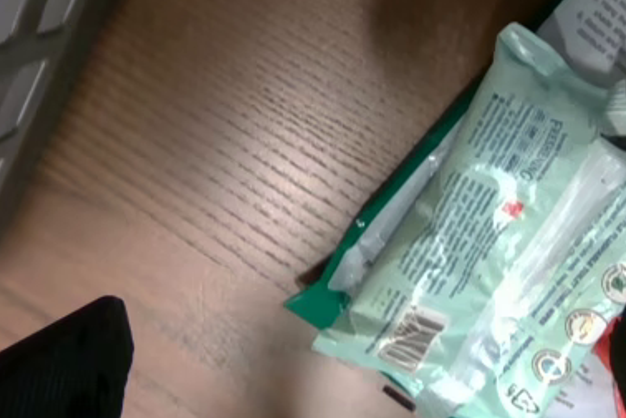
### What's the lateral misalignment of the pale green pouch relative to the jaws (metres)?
0.054 metres to the right.

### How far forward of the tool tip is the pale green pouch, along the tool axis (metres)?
0.065 metres.

